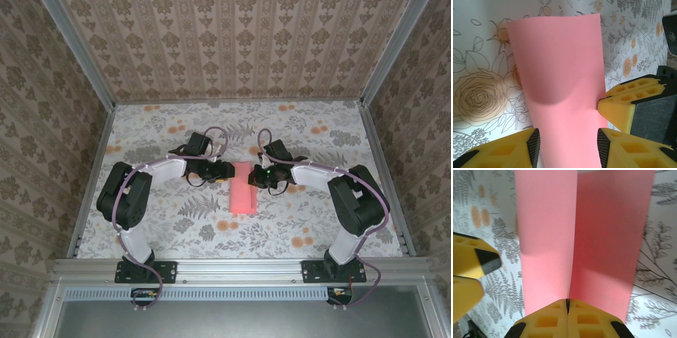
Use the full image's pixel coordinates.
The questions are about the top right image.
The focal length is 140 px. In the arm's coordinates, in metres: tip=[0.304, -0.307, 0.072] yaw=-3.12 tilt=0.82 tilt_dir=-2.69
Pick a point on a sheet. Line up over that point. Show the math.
Sheet: at (561, 69)
Where the gripper would land: (536, 117)
Offset right in the picture ≈ 0.015 m
Offset up in the picture ≈ 0.043 m
Picture right, in the arm's axes = (cos(yaw), sin(yaw)) = (cos(-3.12), sin(-3.12)) = (-1.000, -0.022)
Picture up, in the arm's axes = (-sin(yaw), cos(yaw)) = (0.022, -1.000)
Move = offset right × picture right + offset up × picture up = 0.015 × (-1.000, -0.022) + 0.043 × (0.022, -1.000) = (-0.014, -0.043) m
Target = tip + move = (0.304, -0.307) + (-0.014, -0.043) = (0.290, -0.350) m
Distance to move = √((-0.014)² + (-0.043)²) = 0.045 m
Already lined up (within 0.02 m)? 0.045 ≥ 0.02, so no
